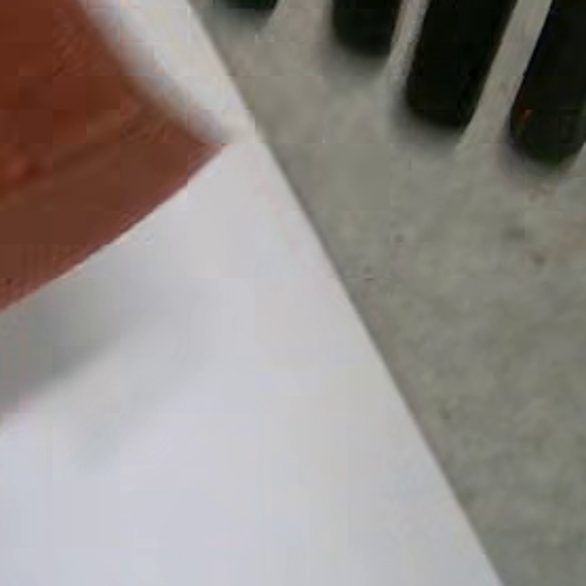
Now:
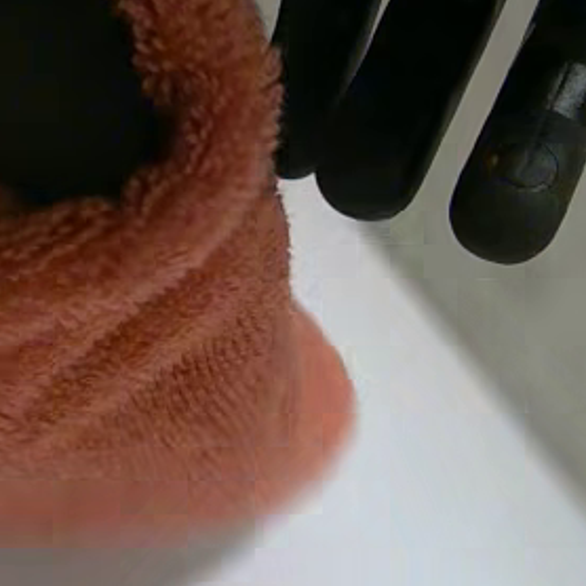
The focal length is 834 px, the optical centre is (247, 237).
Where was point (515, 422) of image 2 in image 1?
[256, 128]
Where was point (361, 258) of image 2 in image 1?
out of view
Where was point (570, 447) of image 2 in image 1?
[309, 163]
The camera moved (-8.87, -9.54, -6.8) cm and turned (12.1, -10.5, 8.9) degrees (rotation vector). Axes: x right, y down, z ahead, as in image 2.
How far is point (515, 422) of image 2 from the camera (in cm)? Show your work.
Same point in image 1: (256, 128)
Lens distortion: small
Corrected for the turn = (256, 128) rotated by (-12.1, 10.5, -8.9) degrees = (407, 292)
Disparity in y = 292 − 422 = -130 px
Pixels from centre = 292 − 237 = 55 px
Depth = (focal length × move down − pixels from centre × move ahead) ÷ disparity = (834 × (-9.54) − 55 × (-6.8)) ÷ (-130) = (-7956.36 − (-374)) ÷ (-130) = -7582.36 ÷ (-130) = 58.3 cm
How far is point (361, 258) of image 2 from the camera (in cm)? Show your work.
Same point in image 1: out of view, so can't triangulate
Depth by eye ≈ 58.2 cm
